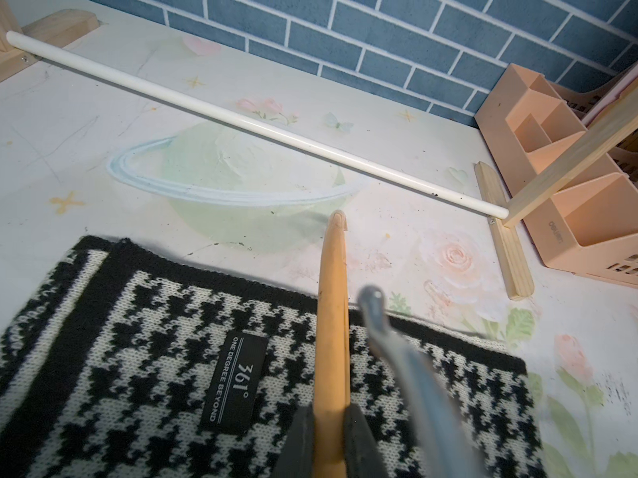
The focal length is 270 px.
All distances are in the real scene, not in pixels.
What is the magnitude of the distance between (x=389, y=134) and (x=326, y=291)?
366 millimetres

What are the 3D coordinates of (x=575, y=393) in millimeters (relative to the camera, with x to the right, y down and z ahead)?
(255, 144, 248)

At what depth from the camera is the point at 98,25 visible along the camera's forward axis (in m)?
0.380

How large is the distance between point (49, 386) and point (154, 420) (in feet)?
0.205

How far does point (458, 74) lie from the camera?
49.5 centimetres

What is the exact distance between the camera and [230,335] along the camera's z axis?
191mm

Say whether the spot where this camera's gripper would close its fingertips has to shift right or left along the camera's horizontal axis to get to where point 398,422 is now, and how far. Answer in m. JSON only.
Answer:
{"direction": "right", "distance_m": 0.055}

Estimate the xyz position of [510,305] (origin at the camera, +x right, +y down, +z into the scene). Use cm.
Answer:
(21.6, 7.1, 28.9)

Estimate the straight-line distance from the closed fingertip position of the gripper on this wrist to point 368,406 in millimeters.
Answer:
117

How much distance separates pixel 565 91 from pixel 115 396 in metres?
0.756

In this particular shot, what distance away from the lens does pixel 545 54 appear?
0.462 m

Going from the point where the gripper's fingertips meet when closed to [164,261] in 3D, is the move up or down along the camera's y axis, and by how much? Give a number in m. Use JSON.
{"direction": "up", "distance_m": 0.039}

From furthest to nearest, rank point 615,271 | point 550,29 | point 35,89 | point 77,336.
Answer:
1. point 550,29
2. point 615,271
3. point 35,89
4. point 77,336

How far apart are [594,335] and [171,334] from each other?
0.442 meters

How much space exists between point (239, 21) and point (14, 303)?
18.32 inches

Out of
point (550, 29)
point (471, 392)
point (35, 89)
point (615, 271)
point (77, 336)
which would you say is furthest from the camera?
point (550, 29)

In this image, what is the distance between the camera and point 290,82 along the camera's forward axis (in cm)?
42.5

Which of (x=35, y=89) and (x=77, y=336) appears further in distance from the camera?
(x=35, y=89)

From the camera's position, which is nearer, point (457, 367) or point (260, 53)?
point (457, 367)

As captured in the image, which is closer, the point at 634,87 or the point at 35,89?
the point at 35,89

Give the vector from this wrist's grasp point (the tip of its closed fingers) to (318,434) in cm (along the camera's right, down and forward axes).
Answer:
(-0.4, -0.1, -1.5)

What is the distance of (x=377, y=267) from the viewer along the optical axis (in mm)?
270

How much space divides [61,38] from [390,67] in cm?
46.0

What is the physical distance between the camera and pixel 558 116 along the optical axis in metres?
0.427

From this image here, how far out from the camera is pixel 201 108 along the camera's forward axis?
12.84 inches

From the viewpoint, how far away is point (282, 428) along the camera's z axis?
0.551ft

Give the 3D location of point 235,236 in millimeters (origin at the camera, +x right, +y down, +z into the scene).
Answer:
(-76, -1, 250)
